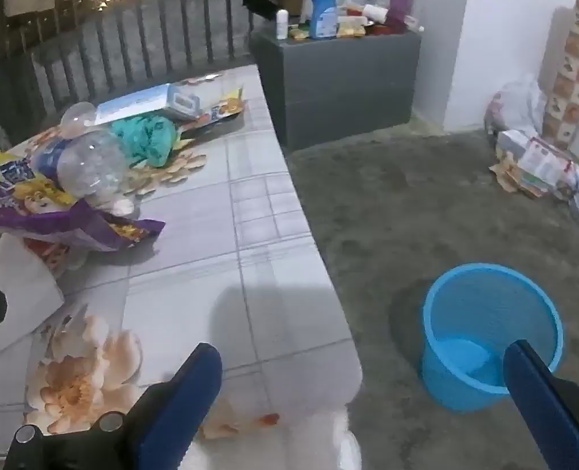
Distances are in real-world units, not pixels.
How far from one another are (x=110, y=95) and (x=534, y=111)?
8.176 feet

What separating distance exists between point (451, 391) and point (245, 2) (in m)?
2.020

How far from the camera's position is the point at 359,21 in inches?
42.13

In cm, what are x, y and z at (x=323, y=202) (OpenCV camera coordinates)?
(10.2, -9.8, 105.4)

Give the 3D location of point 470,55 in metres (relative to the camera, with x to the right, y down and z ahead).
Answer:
(0.649, -0.703, 1.089)

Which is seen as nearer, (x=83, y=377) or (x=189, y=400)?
(x=189, y=400)

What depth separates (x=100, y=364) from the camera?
223 millimetres

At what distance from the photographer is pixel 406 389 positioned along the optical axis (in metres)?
0.635

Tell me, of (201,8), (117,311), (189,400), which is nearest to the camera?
(189,400)

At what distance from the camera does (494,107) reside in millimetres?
1218

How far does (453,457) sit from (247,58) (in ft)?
8.029

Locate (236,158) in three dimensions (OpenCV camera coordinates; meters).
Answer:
(-0.062, -0.087, 0.396)

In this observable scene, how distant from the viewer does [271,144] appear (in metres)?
0.411

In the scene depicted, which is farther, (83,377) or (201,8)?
(201,8)

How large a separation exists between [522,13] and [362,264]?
120.3cm

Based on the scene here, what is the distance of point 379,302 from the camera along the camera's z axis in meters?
0.792

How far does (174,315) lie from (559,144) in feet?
5.135

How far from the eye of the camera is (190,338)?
0.774ft

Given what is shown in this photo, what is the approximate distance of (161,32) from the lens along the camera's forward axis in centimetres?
202.0

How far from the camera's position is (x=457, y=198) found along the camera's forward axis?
1.021 m

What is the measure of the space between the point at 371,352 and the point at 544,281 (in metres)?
0.529

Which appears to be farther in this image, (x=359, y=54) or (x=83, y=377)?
(x=359, y=54)

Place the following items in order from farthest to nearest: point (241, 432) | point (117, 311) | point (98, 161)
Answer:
point (98, 161) > point (117, 311) > point (241, 432)
